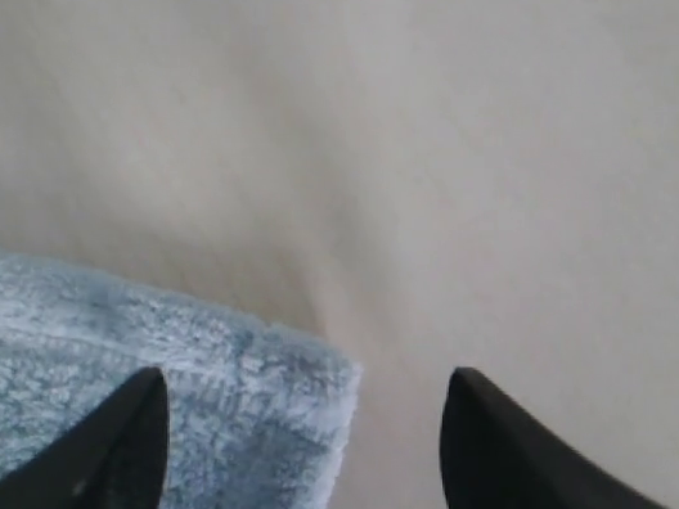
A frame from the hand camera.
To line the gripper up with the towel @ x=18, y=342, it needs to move 5.5 centimetres to the left.
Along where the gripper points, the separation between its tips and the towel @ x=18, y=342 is 0.7 centimetres.
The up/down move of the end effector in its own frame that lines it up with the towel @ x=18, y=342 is 1.2 centimetres up.
